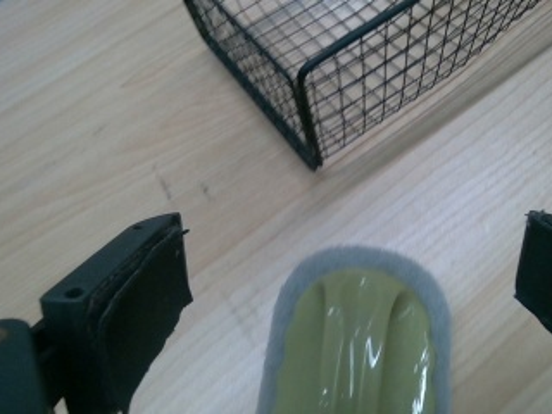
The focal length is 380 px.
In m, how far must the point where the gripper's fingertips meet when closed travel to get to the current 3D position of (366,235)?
0.092

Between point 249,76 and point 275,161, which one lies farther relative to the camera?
point 249,76

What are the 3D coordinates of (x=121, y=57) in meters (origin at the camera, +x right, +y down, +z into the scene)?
(-0.118, -0.115, 0.300)

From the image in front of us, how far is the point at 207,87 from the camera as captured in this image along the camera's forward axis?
0.878ft

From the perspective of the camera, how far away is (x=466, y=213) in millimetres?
191

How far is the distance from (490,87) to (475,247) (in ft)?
0.346

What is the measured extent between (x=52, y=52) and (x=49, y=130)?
81 millimetres

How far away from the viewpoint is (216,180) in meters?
0.235

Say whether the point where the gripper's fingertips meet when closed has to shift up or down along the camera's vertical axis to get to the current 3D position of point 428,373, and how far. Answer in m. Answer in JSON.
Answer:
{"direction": "down", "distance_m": 0.054}

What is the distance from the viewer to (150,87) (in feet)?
0.919

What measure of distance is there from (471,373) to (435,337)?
0.021 metres

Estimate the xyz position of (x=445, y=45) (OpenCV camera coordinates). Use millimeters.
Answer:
(112, -107, 237)

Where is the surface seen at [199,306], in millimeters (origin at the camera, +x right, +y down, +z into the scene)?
(-40, 53, 205)

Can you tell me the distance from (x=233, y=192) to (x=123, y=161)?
0.083 meters

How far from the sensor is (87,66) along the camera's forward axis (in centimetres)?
30.5

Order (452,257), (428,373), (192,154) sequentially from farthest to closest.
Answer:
(192,154) > (452,257) > (428,373)

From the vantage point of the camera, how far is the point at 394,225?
0.198 meters

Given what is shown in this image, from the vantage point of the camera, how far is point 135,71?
29.1 centimetres

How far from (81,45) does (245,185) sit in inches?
7.93

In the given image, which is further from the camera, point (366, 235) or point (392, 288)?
point (366, 235)

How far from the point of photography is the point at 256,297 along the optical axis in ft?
0.654

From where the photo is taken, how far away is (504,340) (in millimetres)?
163

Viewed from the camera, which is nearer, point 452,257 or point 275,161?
point 452,257

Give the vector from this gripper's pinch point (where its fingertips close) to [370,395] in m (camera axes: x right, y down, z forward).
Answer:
(0.012, 0.058, 0.014)

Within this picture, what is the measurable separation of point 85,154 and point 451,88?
24.5 cm

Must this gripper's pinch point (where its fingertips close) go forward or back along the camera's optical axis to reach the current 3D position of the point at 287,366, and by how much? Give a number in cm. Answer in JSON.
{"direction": "forward", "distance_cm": 3.2}

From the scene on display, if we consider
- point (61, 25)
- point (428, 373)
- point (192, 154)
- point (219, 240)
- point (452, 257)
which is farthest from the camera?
point (61, 25)
